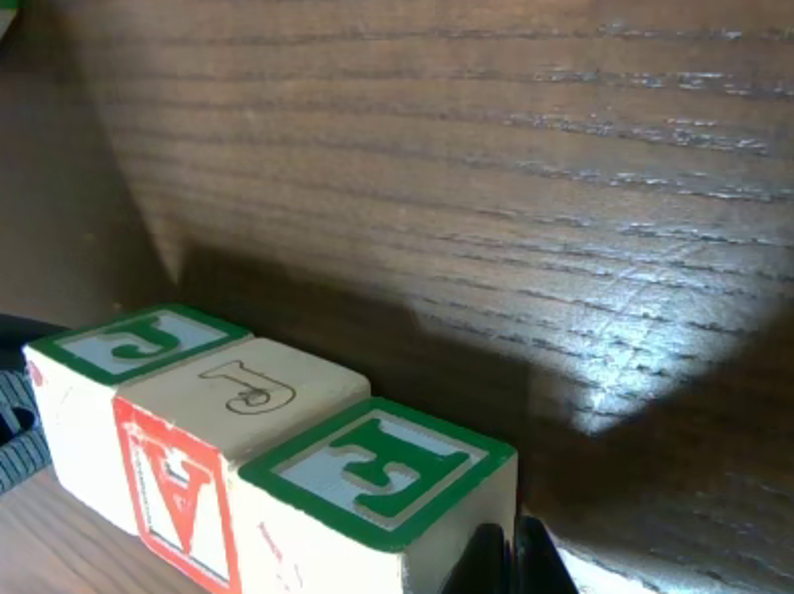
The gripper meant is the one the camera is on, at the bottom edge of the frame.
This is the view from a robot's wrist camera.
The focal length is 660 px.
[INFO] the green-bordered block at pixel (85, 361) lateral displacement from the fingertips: left: 7 cm
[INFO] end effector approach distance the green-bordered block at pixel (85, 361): 3 cm
